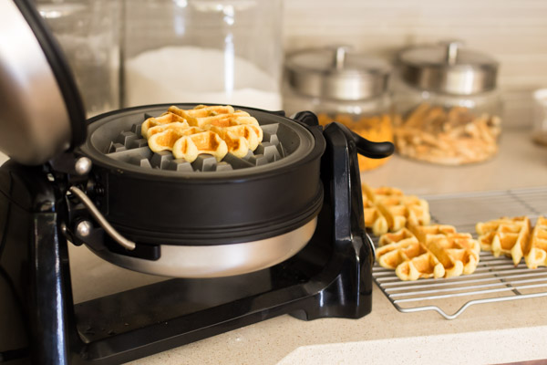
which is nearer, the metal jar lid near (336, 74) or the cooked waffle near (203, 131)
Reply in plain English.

In the depth comparison of the metal jar lid near (336, 74) and the cooked waffle near (203, 131), the closer one is the cooked waffle.

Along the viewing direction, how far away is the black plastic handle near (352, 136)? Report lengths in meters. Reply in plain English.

The black plastic handle near (352, 136) sits 1.107 meters from the camera.

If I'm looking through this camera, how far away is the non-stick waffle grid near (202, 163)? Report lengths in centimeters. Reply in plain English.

The non-stick waffle grid near (202, 163) has a depth from the camera of 100.0 centimeters.

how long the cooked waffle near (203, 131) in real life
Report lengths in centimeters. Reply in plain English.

The estimate for the length of the cooked waffle near (203, 131) is 11.6 centimeters.

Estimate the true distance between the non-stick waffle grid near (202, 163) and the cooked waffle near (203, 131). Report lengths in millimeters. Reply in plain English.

The non-stick waffle grid near (202, 163) and the cooked waffle near (203, 131) sit about 48 millimeters from each other.

